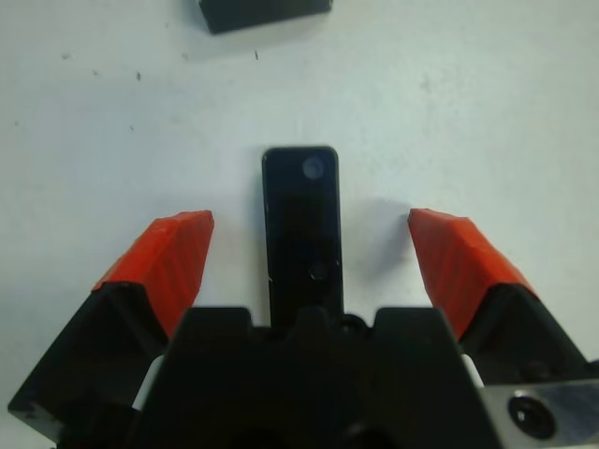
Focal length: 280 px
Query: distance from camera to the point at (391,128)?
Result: About 11 centimetres.
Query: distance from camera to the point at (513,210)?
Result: About 11 centimetres.
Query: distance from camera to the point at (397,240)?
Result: About 12 centimetres.
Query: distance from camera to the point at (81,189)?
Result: About 12 centimetres.
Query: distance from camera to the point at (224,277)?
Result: About 12 centimetres.
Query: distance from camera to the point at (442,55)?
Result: About 11 centimetres.
